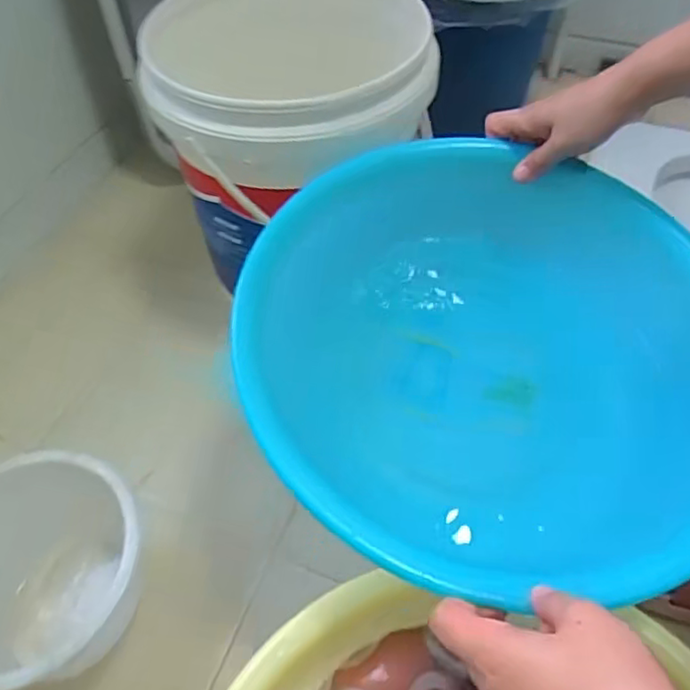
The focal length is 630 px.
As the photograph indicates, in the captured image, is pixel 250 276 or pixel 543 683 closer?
pixel 543 683

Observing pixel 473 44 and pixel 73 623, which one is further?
pixel 473 44

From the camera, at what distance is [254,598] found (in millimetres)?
655

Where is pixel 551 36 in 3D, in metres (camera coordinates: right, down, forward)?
(0.391, -0.583, 1.127)

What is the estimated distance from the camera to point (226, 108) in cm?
53.9

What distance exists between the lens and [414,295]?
1.921 ft

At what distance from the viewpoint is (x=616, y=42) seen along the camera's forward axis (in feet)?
3.783

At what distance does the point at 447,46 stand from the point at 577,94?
0.491m

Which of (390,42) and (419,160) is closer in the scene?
(419,160)

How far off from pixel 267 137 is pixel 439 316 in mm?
224

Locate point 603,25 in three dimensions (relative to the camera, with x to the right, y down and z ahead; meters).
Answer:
(0.481, -0.596, 1.107)

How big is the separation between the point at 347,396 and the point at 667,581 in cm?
25.3

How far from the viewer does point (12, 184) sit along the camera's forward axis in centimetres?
86.2

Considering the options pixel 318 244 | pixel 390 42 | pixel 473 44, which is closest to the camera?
pixel 318 244

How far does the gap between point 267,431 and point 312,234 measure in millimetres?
180

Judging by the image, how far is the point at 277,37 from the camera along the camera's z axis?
2.612 ft

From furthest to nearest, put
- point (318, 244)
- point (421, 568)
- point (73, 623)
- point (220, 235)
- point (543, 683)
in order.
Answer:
point (220, 235) > point (73, 623) > point (318, 244) > point (421, 568) > point (543, 683)

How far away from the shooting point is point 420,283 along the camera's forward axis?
588mm

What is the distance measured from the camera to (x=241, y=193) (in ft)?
1.977

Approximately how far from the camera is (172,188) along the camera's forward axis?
0.993m

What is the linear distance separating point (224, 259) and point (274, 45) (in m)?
0.312

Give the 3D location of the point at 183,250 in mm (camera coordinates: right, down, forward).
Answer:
(-238, -144, 928)

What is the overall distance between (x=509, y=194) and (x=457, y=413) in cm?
20.0
